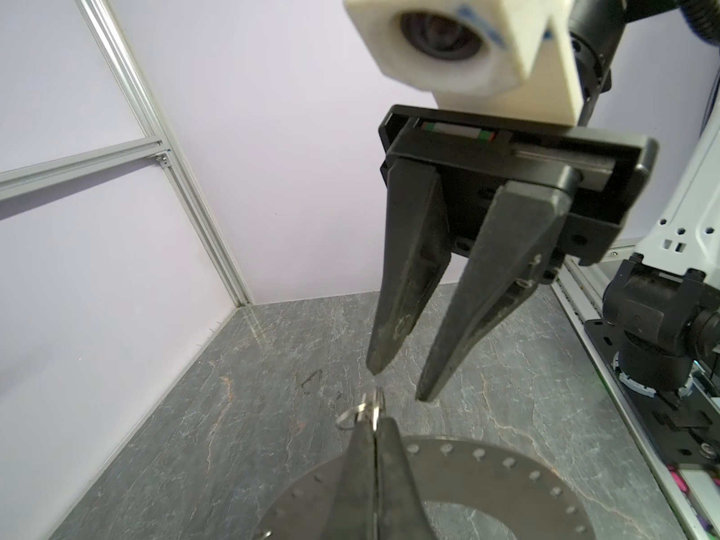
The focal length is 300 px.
**Question:** Which is farther out, the spot at (616, 514) or the spot at (329, 64)? Tell me briefly.
**Answer:** The farther one is the spot at (329, 64).

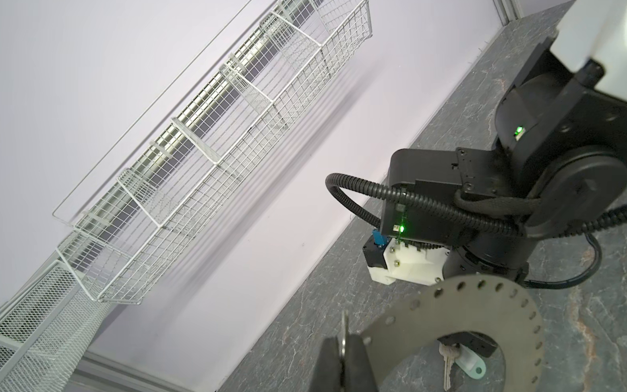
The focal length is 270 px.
**Question:** Which is farther out, the spot at (218, 220) or the silver key @ (448, 365)? Tell me briefly.
**Answer:** The farther one is the spot at (218, 220).

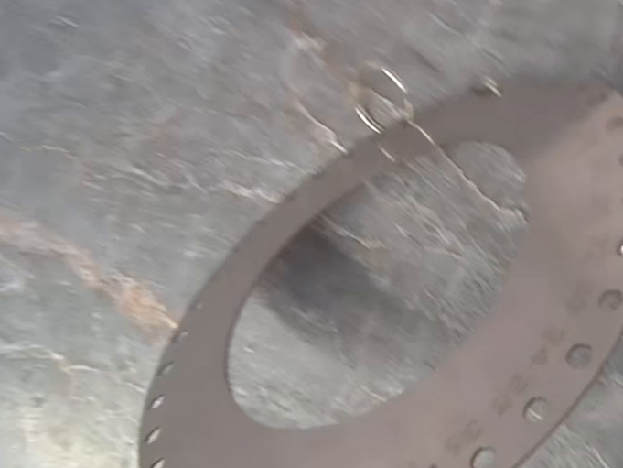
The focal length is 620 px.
**Question:** Which is farther out, the spot at (36, 157) or the spot at (378, 353)? Tell me briefly.
**Answer:** The farther one is the spot at (36, 157).

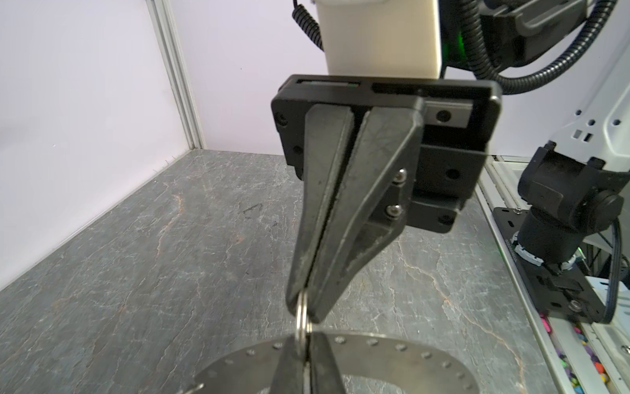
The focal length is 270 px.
**Question:** Which is farther out, the spot at (593, 357) or the spot at (112, 241)? Tell me briefly.
**Answer:** The farther one is the spot at (112, 241).

